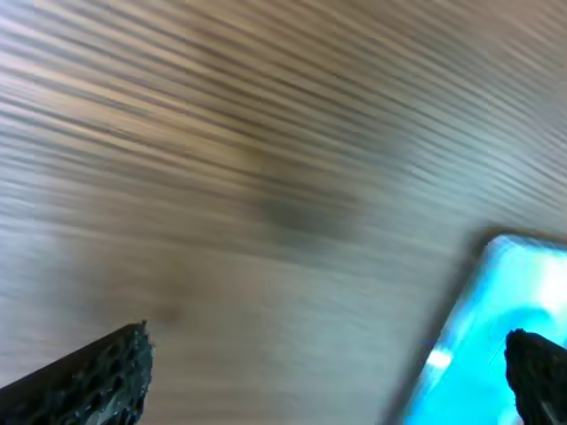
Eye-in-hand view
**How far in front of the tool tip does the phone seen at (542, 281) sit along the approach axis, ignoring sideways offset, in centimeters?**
About 4.8 centimeters.

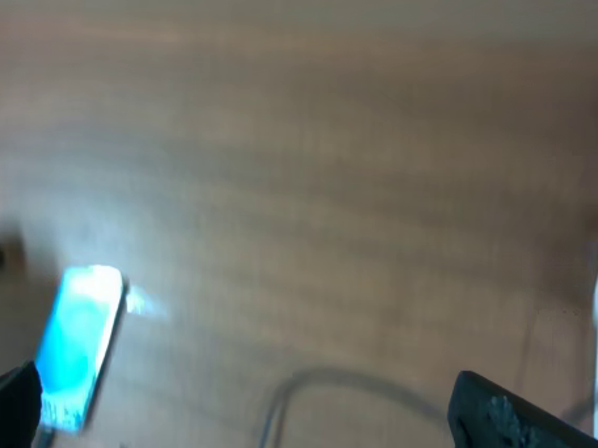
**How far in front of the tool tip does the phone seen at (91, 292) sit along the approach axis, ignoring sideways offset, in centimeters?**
About 29.5 centimeters.

